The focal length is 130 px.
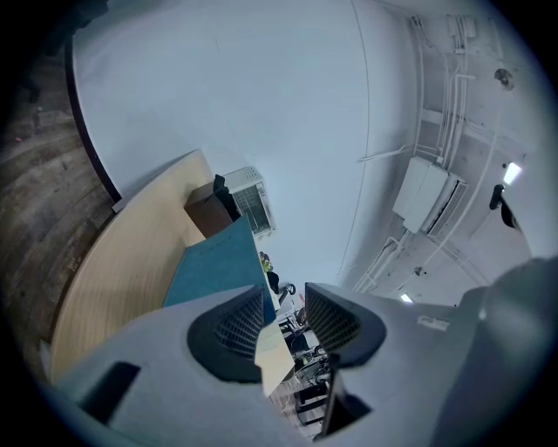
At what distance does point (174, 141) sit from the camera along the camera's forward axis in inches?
21.49

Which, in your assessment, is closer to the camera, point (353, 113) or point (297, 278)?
point (353, 113)

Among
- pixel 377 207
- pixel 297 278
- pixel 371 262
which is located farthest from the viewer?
pixel 371 262

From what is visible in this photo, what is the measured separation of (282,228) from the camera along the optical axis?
1260 millimetres

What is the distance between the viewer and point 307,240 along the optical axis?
1.53 meters

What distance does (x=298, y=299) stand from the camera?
2.32 m

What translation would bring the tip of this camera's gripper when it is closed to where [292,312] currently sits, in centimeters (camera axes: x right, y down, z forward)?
(21.3, 166.8, 209.8)

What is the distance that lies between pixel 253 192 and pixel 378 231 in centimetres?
268.9

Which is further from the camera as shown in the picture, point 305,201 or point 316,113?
point 305,201

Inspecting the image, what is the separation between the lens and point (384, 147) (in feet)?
3.60

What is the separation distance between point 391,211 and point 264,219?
2.51 meters

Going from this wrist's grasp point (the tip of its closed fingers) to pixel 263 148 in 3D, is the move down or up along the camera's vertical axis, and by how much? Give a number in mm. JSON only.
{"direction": "up", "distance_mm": 515}

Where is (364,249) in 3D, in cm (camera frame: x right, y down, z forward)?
(175.3, 58.4, 247.9)

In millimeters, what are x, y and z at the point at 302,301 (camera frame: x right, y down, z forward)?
(429, 1555, 2307)

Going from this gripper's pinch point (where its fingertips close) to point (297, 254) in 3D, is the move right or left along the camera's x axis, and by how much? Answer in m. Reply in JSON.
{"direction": "right", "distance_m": 0.207}

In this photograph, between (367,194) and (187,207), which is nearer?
(187,207)

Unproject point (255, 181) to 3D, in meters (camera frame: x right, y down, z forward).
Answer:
(-0.123, -0.199, 0.625)

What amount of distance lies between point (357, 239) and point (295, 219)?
1.49m

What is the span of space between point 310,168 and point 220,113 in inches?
28.42

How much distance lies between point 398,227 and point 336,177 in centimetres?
201.3

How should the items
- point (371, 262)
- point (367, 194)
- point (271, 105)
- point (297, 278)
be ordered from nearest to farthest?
1. point (271, 105)
2. point (367, 194)
3. point (297, 278)
4. point (371, 262)

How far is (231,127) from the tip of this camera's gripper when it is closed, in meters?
0.83

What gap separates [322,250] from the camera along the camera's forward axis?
180.3 centimetres

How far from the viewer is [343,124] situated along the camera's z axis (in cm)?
82.9

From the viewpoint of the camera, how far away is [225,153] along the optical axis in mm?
702

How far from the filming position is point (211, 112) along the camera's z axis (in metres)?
0.54

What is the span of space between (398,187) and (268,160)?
6.982 feet
